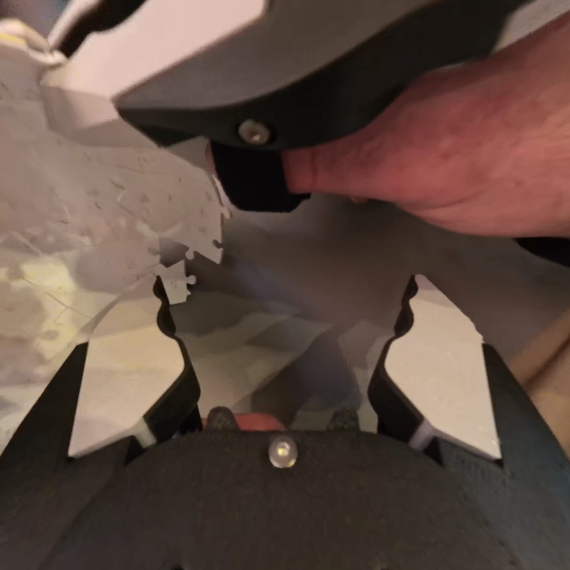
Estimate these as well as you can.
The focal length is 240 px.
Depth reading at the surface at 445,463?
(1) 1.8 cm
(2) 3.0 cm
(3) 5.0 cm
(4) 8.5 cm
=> (3)
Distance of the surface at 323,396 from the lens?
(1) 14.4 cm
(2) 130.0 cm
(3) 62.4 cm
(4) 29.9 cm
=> (1)
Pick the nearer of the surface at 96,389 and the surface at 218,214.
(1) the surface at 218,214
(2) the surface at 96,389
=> (2)
